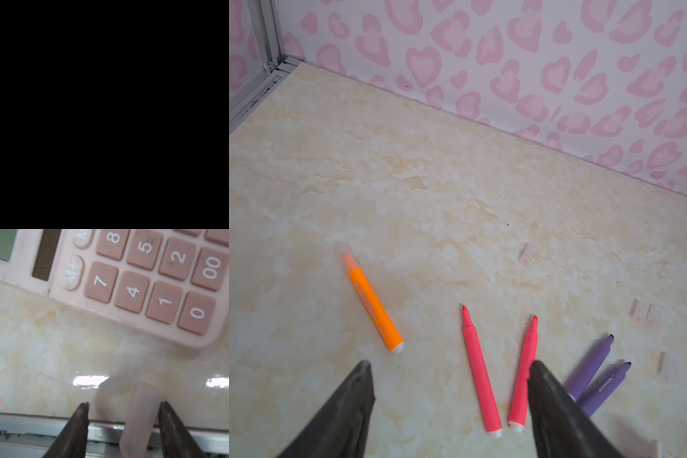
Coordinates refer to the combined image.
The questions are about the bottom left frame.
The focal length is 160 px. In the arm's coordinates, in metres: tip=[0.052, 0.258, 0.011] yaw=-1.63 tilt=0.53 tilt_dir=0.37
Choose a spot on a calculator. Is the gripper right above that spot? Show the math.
Calculator: at (143, 251)
Spot straight below the gripper: (124, 405)
Error right in the image ≈ 0.014 m
Error up in the image ≈ 0.083 m
Image right, in the arm's axes = (cos(yaw), sin(yaw)) = (cos(-1.63), sin(-1.63)) = (-0.059, -0.998)
Image up, in the arm's axes = (-sin(yaw), cos(yaw)) = (0.998, -0.059)
Move = error right * image right + error up * image up = 0.014 * (-0.059, -0.998) + 0.083 * (0.998, -0.059) = (0.082, -0.019) m
New position = tip + move = (0.052, 0.258) + (0.082, -0.019) = (0.134, 0.239) m
Distance to move = sqrt(0.082^2 + (-0.019)^2) = 0.084 m
Lined up (within 0.02 m)? 0.084 >= 0.02, so no
